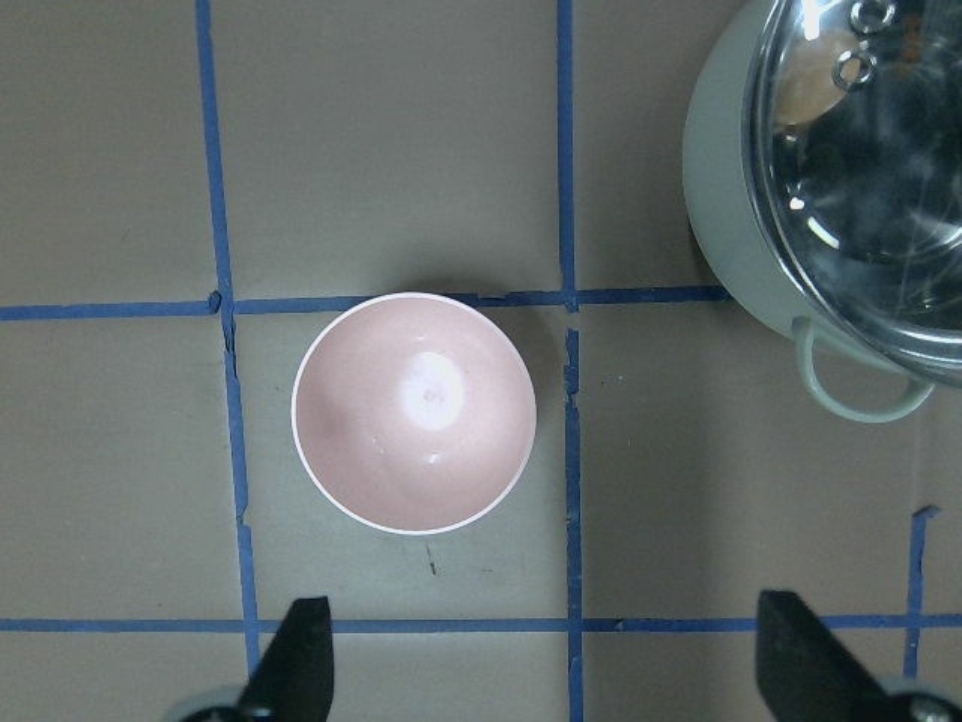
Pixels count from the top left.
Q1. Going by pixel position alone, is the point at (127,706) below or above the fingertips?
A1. Below.

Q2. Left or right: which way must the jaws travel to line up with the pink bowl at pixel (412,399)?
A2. Left.

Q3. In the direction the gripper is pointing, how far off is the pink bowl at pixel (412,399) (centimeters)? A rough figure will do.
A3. 31 centimeters.

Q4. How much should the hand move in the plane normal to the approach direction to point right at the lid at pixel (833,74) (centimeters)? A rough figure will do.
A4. 16 centimeters right, 18 centimeters up.

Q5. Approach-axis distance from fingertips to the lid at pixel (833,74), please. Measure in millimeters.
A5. 195 millimeters.

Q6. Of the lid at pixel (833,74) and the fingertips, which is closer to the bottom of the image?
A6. The fingertips.

